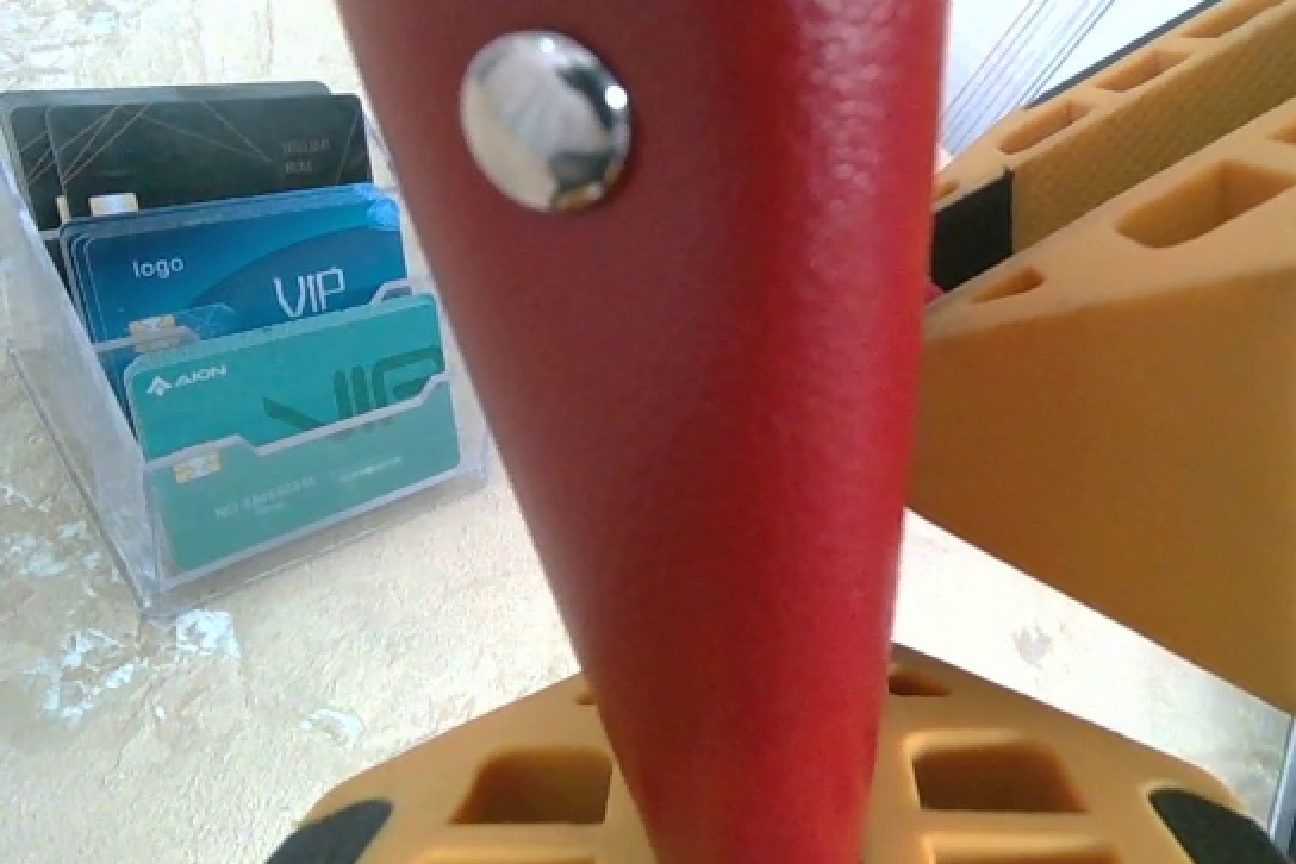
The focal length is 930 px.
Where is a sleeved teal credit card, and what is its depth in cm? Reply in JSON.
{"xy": [294, 424], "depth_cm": 25.8}
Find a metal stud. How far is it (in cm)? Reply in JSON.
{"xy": [541, 108], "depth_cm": 3.3}
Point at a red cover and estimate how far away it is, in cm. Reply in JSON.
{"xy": [692, 346], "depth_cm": 3.6}
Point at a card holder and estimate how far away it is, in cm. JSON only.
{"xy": [384, 441], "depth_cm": 27.8}
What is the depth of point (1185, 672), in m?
0.431
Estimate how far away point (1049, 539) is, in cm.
7.1
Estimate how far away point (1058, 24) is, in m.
0.681
